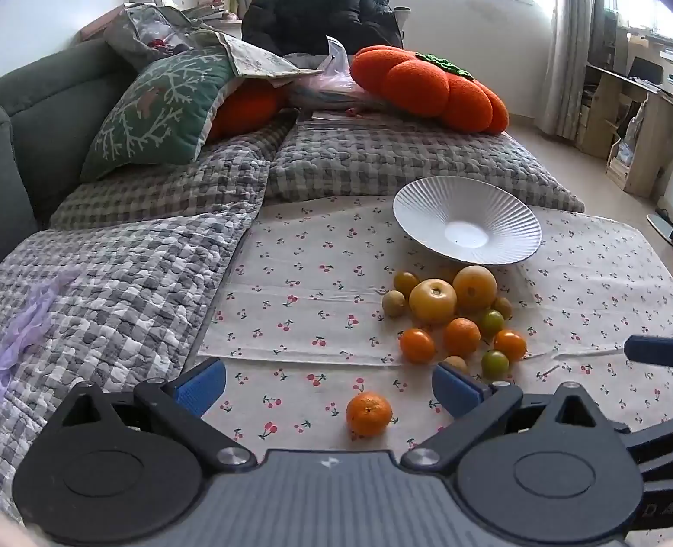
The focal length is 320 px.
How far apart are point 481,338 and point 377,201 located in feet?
0.907

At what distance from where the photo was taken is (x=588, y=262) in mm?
394

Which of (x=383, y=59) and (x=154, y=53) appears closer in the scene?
(x=383, y=59)

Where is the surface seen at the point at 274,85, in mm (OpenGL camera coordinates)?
(-127, 396, -584)

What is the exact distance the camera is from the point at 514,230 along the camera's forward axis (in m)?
0.402

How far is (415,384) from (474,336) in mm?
72

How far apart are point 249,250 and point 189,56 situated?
0.462 m

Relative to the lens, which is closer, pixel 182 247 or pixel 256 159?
pixel 182 247

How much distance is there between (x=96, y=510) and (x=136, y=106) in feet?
2.158

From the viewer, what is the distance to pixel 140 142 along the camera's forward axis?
467 mm

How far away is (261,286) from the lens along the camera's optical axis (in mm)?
385

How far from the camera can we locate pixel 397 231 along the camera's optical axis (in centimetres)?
45.0

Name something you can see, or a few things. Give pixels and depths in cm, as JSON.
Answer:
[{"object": "cherry-print cloth", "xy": [295, 295], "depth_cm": 37.1}, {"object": "lone mandarin", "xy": [369, 414], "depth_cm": 23.5}, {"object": "ribbed white plate", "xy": [466, 226], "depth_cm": 44.4}]

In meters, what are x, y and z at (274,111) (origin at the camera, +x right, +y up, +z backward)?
(-0.138, 0.368, -0.657)

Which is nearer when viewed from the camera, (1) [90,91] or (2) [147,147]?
(2) [147,147]

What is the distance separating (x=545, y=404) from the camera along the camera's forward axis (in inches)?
2.95

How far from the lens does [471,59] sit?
182.9cm

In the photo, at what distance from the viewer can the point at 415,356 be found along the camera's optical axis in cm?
28.7
